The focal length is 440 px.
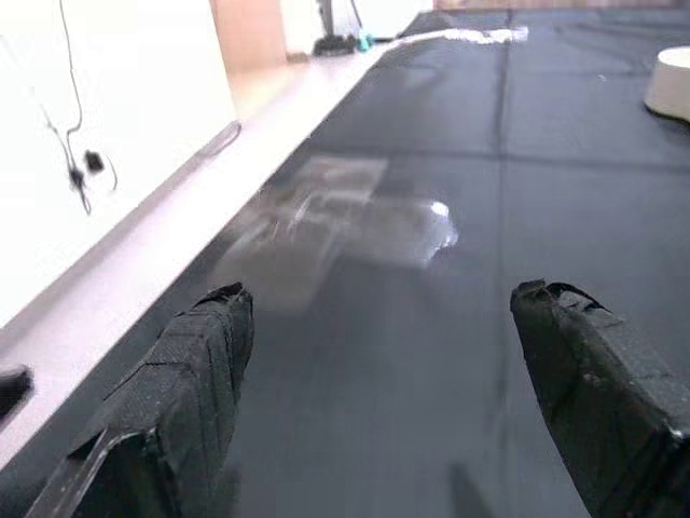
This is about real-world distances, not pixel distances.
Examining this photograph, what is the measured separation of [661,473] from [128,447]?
0.235ft

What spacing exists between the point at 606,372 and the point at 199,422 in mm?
65

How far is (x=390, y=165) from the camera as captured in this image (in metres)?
0.320

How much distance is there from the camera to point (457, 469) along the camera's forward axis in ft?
0.438

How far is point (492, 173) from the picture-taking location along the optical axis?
0.995 feet

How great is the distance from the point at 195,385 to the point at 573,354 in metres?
0.064

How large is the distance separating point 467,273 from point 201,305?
0.164m

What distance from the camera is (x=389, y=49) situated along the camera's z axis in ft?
2.082

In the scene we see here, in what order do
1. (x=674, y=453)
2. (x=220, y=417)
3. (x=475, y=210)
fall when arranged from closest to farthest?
(x=674, y=453) → (x=220, y=417) → (x=475, y=210)

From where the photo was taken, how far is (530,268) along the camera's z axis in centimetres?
22.2

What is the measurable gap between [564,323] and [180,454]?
0.068 m

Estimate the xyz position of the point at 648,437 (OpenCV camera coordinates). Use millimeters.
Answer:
(42, 25, 59)

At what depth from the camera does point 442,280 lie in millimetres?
219

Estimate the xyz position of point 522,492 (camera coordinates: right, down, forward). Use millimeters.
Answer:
(47, 63, 113)

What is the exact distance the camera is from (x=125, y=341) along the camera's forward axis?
0.204 meters

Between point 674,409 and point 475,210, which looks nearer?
point 674,409

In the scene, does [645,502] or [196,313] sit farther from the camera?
[196,313]

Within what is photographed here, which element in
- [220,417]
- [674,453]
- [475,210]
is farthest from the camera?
[475,210]

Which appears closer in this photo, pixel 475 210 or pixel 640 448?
pixel 640 448

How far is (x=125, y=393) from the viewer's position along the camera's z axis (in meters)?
0.063

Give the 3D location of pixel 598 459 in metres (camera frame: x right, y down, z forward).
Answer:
(0.041, 0.033, 0.068)

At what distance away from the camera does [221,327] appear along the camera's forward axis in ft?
0.267

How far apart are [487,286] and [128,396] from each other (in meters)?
0.182
